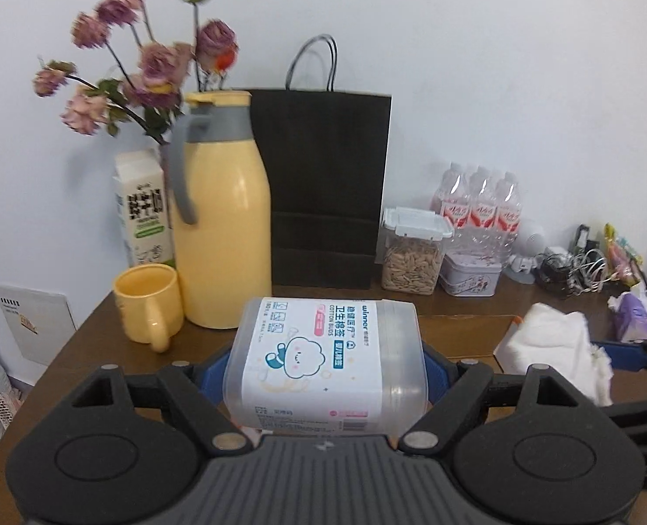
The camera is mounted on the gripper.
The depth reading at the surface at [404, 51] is 50.5 cm.
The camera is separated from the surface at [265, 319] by 13.5 cm.
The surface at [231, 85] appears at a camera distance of 53.0 cm.
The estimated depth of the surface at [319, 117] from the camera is 46.7 cm.
